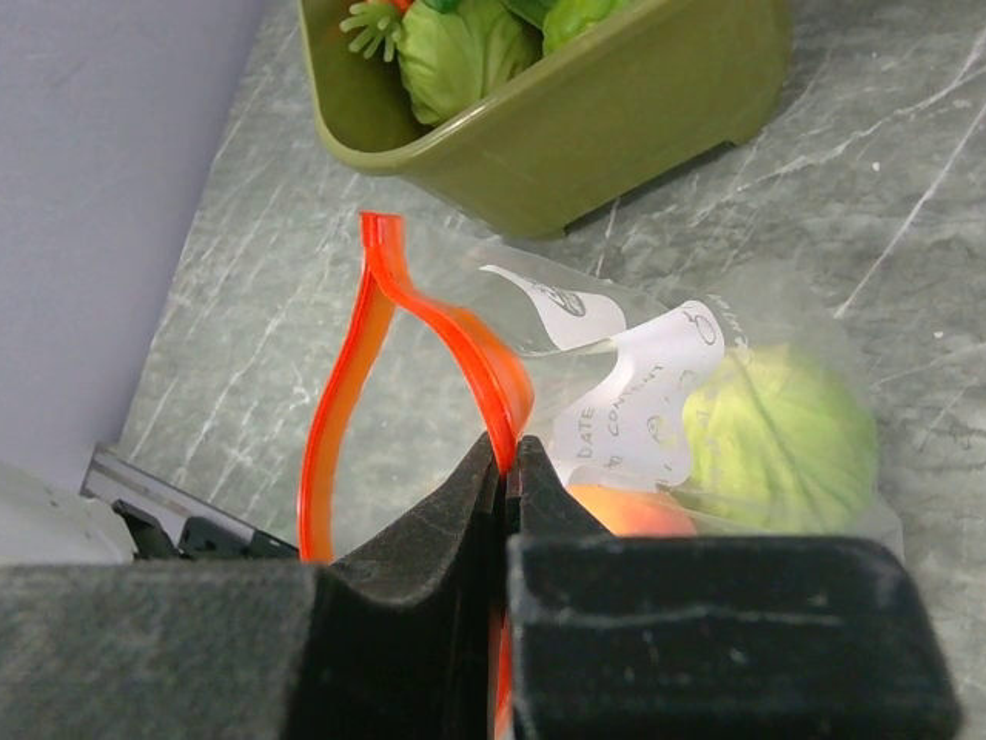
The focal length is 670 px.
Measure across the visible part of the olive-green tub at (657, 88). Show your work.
Physical span ≈ 27.4 cm
Edges: (316, 119), (768, 119)
Apparent span = 768 - 316 = 452 px
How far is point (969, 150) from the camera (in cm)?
37.0
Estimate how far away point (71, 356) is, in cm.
67.0
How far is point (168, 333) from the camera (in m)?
0.705
